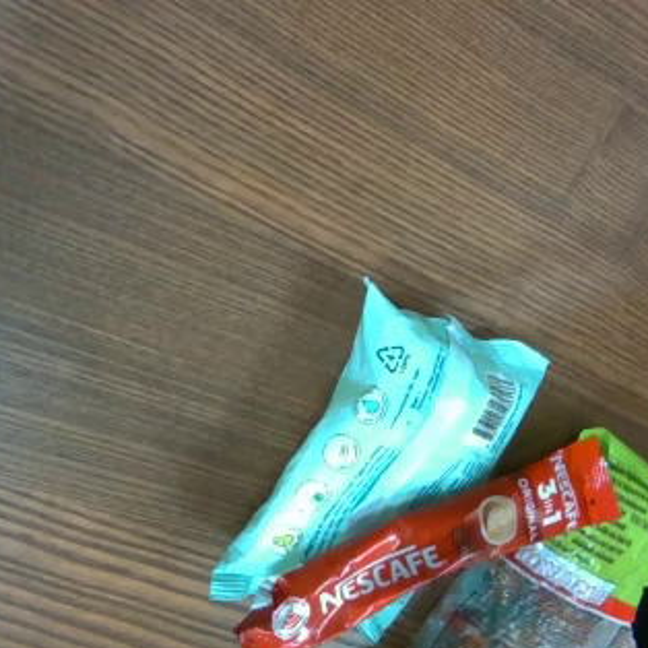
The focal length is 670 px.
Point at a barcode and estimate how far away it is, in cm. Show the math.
Position in the image: (502, 389)
Edge pixels: (486, 444), (504, 379)
Size in pixels = sqrt((504 - 486)**2 + (444 - 379)**2) = 67 px
Actual size ~ 2.5 cm
Distance = focal length * actual size / size in pixels = 670 * 2.5 / 67 = 25.0 cm
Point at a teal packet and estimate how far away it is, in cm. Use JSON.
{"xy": [411, 436], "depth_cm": 23.0}
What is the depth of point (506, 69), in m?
0.23
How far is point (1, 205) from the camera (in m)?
0.21
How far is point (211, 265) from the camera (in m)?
0.23
